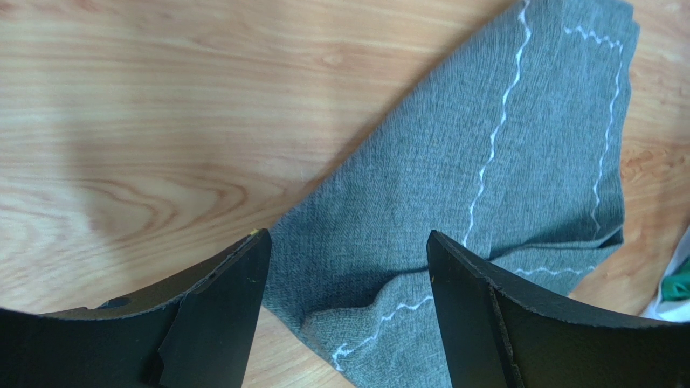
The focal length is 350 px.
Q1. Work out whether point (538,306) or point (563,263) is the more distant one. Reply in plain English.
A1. My answer is point (563,263).

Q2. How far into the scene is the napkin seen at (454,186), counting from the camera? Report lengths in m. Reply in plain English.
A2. Looks like 0.208 meters.

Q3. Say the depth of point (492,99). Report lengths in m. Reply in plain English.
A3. It's roughly 0.208 meters from the lens.

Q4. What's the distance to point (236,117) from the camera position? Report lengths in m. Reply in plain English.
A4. Roughly 0.146 meters.

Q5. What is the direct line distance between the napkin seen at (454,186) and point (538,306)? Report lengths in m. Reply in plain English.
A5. 0.139 meters

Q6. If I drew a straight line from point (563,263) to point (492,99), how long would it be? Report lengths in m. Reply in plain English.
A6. approx 0.147 meters

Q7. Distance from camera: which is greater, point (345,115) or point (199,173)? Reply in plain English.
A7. Point (345,115) is further away.

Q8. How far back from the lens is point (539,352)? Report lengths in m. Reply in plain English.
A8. 0.063 meters, roughly.

